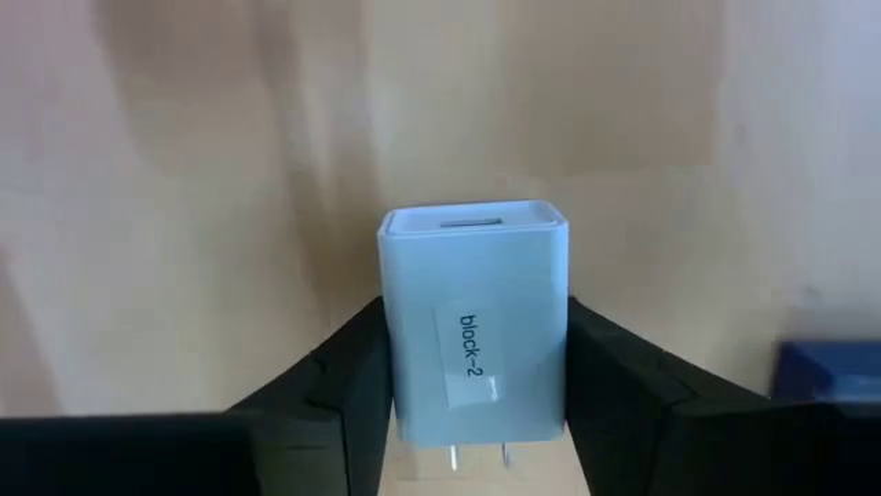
**Question:** Can I get the width of the white charger block?
**Answer:** ~3.5 cm

**Question:** Whats the length of the white charger block
**Answer:** ~5.1 cm

